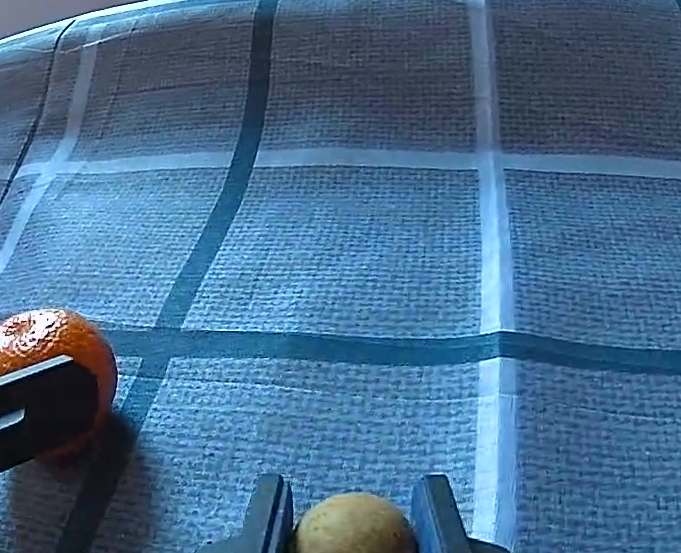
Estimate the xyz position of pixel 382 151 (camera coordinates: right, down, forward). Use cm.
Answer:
(1.8, -5.3, 25.5)

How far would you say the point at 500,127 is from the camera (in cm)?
25.1

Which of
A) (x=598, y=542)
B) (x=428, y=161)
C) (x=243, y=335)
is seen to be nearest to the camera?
(x=598, y=542)

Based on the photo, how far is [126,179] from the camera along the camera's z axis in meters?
0.270

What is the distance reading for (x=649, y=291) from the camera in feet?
0.594

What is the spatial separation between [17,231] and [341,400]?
186 millimetres

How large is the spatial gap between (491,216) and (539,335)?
0.063 meters

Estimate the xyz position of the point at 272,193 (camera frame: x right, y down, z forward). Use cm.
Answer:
(-2.8, -3.4, 25.0)

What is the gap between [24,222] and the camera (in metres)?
0.260

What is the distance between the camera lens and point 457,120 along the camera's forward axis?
0.257 m

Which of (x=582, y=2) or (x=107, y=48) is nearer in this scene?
(x=582, y=2)

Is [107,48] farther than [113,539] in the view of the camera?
Yes

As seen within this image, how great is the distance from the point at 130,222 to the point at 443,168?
131 millimetres

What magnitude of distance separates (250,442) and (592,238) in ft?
0.445

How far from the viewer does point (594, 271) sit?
0.190 m

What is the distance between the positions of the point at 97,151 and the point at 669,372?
0.880 ft

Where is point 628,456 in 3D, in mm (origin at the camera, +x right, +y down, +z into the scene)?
(73, 44, 138)

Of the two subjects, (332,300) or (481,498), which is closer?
(481,498)

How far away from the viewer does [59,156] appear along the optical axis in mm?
291

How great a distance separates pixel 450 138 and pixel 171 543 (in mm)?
192

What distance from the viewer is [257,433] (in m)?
0.160

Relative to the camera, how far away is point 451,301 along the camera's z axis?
7.37 inches

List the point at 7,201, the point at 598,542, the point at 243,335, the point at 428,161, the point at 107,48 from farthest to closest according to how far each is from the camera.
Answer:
the point at 107,48 → the point at 7,201 → the point at 428,161 → the point at 243,335 → the point at 598,542
